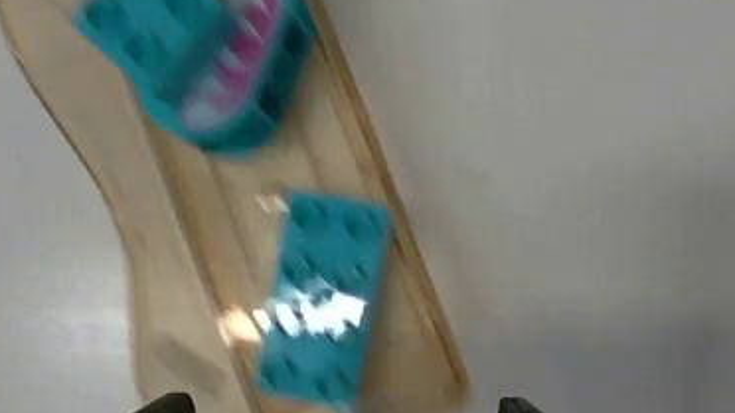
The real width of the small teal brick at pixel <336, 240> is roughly 1.3 inches.
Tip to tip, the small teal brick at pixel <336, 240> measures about 2.5 inches.
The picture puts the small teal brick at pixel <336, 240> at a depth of 9.2 inches.
